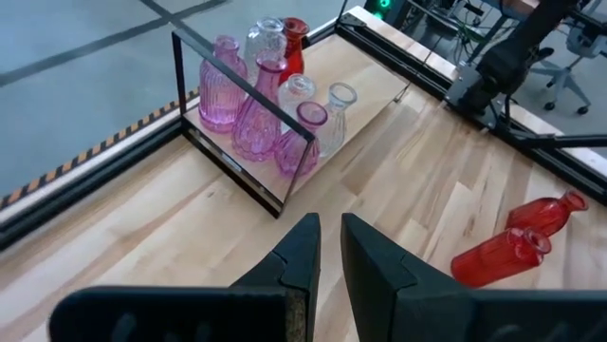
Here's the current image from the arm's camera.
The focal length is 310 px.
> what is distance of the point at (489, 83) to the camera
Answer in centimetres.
Approximately 63.7 centimeters.
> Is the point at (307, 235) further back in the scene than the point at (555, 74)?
No.
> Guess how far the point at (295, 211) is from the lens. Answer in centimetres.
Approximately 45.4 centimeters.
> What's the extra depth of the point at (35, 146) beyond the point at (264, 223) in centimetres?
Approximately 85.3 centimeters.
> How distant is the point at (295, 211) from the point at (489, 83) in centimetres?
Approximately 50.4 centimeters.
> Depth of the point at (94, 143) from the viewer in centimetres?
Approximately 136.5 centimeters.
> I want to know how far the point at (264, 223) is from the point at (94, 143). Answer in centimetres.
Approximately 130.5 centimeters.
